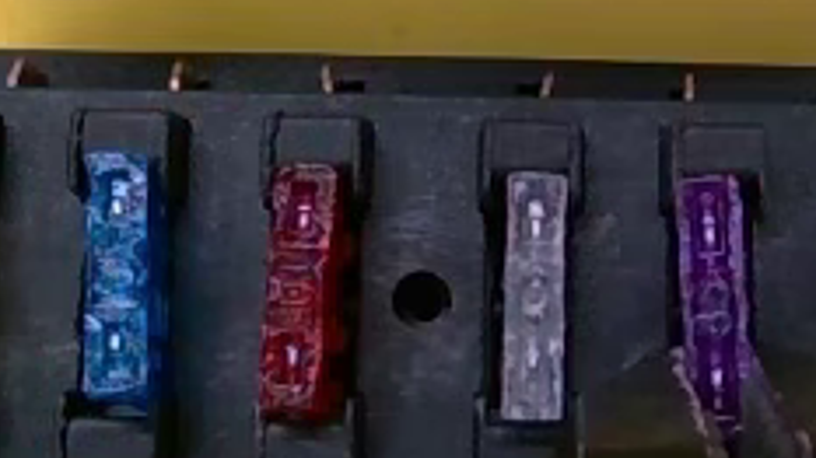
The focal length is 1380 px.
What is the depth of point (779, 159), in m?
0.113
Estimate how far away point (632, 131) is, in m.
0.114
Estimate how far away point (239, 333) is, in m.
0.110
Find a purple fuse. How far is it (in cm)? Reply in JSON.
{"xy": [709, 201], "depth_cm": 10.9}
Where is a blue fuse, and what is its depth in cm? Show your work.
Pixel: (124, 260)
Edges: (121, 410), (128, 155)
Apparent span = sqrt((128 - 121)**2 + (410 - 155)**2) = 255 px
Actual span ~ 2.0 cm
Depth = focal length * actual span / apparent span = 1380 * 2.0 / 255 = 10.8 cm
